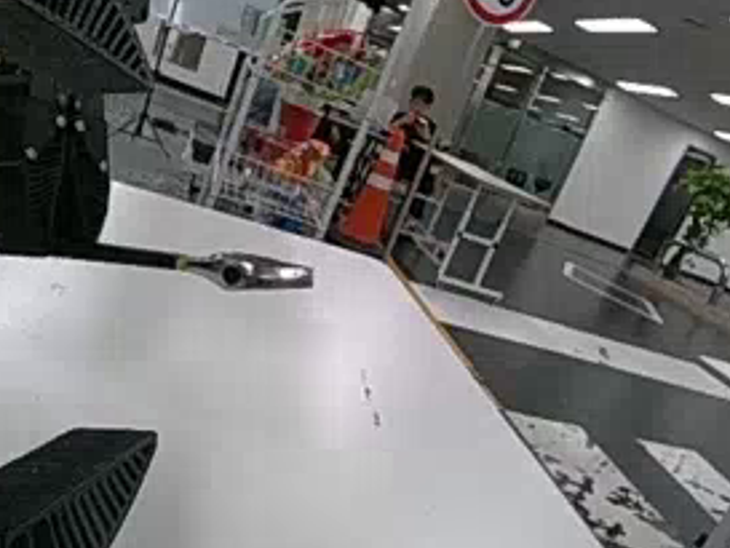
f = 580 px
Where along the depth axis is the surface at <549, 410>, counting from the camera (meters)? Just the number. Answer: 2.498
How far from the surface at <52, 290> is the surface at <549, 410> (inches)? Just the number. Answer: 93.5
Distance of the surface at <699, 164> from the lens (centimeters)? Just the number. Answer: 612.9
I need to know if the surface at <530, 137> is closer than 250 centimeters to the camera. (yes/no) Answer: No.
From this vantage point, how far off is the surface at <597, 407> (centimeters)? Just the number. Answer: 274.4
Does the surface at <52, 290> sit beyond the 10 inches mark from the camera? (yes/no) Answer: Yes.
